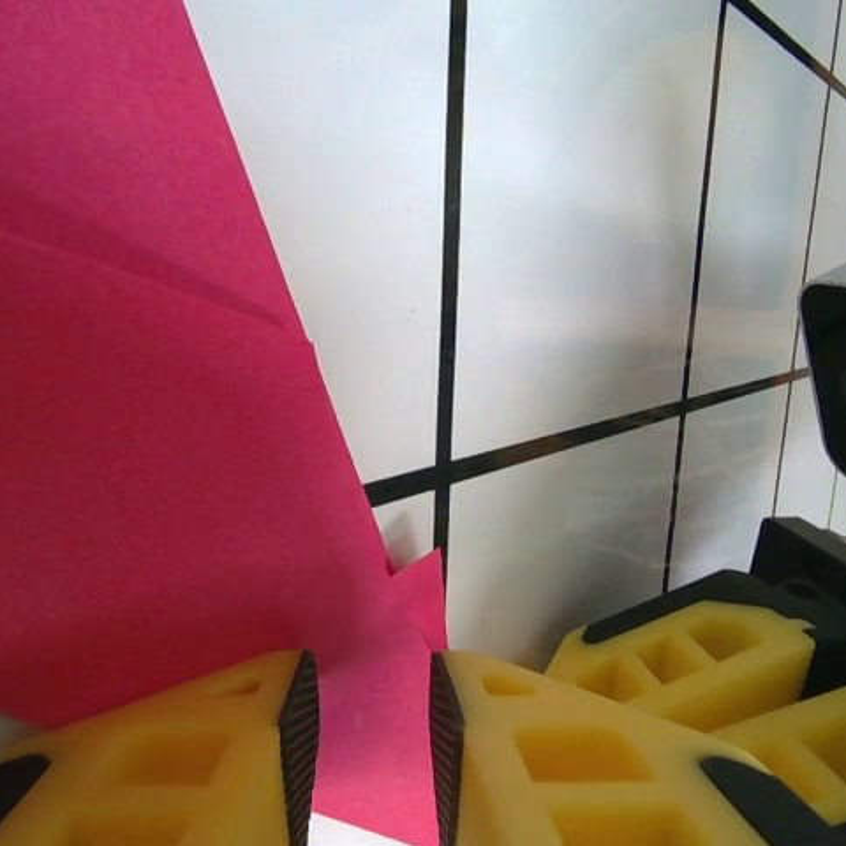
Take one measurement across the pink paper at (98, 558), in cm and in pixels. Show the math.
Physical size ≈ 4.6 cm
Endpoints: (46, 724), (182, 294)
Size in the image = √((182 − 46)² + (724 − 294)²) = 451 px
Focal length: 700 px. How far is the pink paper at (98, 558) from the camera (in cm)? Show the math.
Depth = focal length × physical size ÷ size in the image = 700 × 4.6 ÷ 451 = 7.1 cm
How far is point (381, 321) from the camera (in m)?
0.099
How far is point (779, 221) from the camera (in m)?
0.217
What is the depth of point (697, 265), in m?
0.176
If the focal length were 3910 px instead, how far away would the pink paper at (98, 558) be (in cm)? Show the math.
Depth = focal length × physical size ÷ size in the image = 3910 × 4.6 ÷ 451 = 39.9 cm
